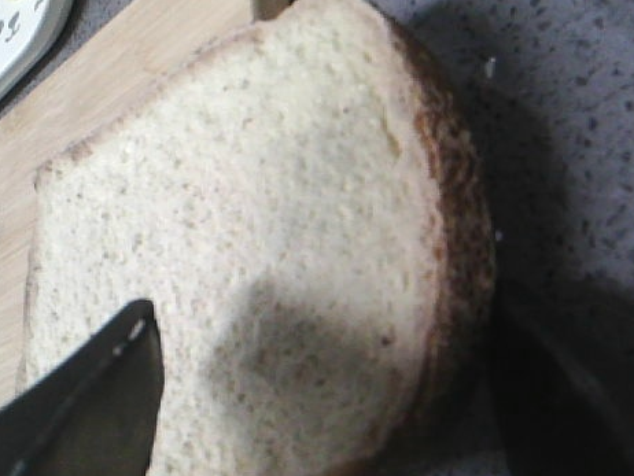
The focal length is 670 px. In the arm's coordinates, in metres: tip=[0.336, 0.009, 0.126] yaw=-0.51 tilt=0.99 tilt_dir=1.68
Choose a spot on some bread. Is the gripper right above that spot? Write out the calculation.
Bread: pixel (286, 196)
Where the gripper would land: (334, 342)
Gap right in the image ≈ -0.009 m
Gap up in the image ≈ 0.028 m
Image right, in the arm's axes = (cos(yaw), sin(yaw)) = (cos(-0.51), sin(-0.51)) = (0.873, -0.488)
Image up, in the arm's axes = (-sin(yaw), cos(yaw)) = (0.488, 0.873)
Move = gap right × image right + gap up × image up = -0.009 × (0.873, -0.488) + 0.028 × (0.488, 0.873) = (0.006, 0.029) m
New position = tip + move = (0.336, 0.009) + (0.006, 0.029) = (0.342, 0.038) m
Distance to move = √(0.006² + 0.029²) = 0.030 m
Lined up (within 0.02 m)? 0.030 ≥ 0.02, so no
